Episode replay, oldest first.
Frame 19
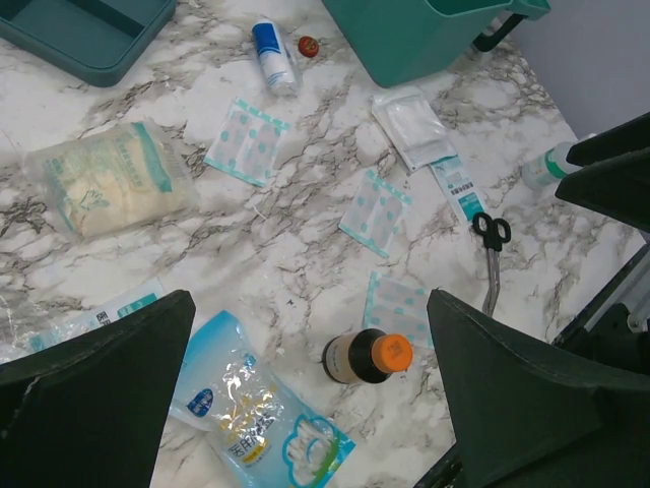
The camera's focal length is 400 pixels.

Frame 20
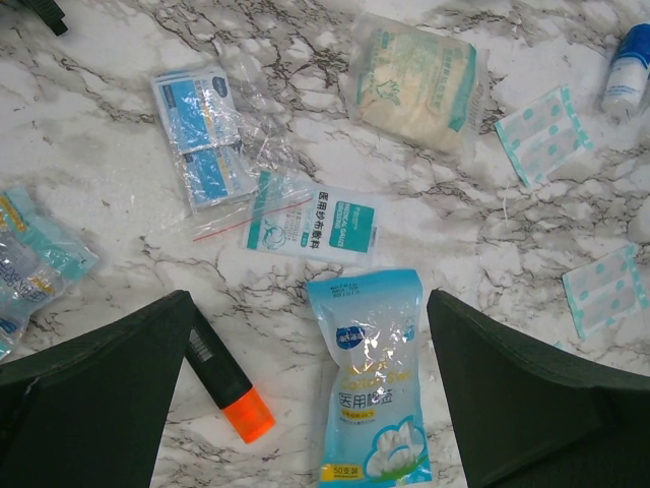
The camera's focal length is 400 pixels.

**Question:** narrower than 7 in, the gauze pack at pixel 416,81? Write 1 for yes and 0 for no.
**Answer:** 1

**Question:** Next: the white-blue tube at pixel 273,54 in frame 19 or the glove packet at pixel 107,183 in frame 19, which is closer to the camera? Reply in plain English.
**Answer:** That would be the glove packet.

